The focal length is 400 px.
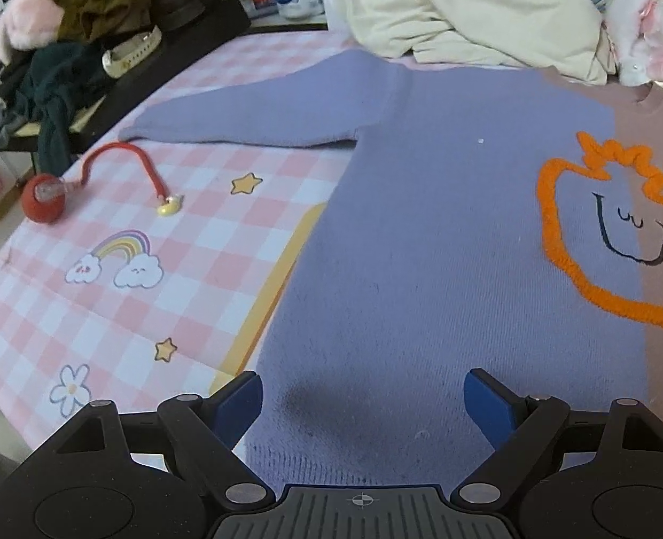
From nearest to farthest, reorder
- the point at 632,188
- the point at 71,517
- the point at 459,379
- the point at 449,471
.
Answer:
the point at 71,517, the point at 449,471, the point at 459,379, the point at 632,188

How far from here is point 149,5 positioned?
457 mm

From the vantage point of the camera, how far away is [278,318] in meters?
0.21

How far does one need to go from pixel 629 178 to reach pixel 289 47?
0.45m

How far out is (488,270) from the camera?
0.21 metres

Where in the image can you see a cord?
(146, 163)

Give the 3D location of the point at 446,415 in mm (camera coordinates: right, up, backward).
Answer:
(50, -65, -163)

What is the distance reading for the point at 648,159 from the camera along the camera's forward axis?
247mm

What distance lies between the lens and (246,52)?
0.51 metres

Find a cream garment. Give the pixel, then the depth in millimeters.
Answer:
[475, 18], 382 millimeters

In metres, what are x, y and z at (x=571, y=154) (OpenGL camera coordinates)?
(0.182, 0.090, -0.258)

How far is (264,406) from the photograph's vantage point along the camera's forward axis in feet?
0.60

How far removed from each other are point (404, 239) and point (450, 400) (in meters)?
0.10

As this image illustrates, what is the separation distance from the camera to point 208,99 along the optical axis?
0.41 metres

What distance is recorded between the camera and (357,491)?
61 millimetres

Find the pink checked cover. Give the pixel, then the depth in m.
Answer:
(272,219), 0.272 m

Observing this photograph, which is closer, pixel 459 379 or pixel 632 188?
pixel 459 379

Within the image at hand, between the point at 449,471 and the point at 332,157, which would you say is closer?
the point at 449,471

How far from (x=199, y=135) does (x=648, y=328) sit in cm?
39.6

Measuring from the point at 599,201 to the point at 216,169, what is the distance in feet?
0.98
